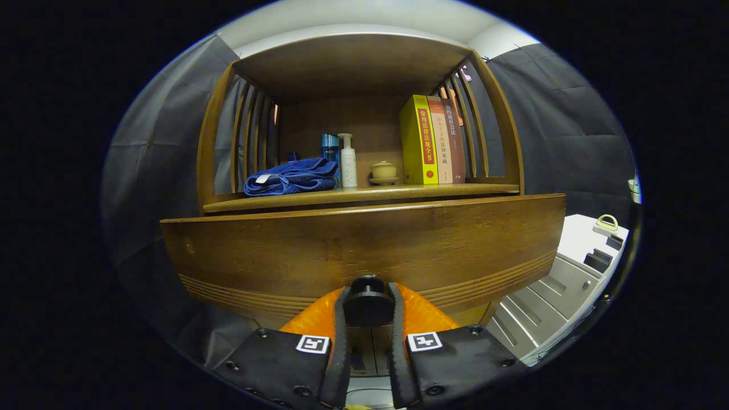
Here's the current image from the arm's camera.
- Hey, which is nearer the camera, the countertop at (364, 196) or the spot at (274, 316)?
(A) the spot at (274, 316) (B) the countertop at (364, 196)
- (A)
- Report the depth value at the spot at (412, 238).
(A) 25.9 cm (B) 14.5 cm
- (B)
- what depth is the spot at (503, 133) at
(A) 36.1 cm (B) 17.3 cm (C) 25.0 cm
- (C)
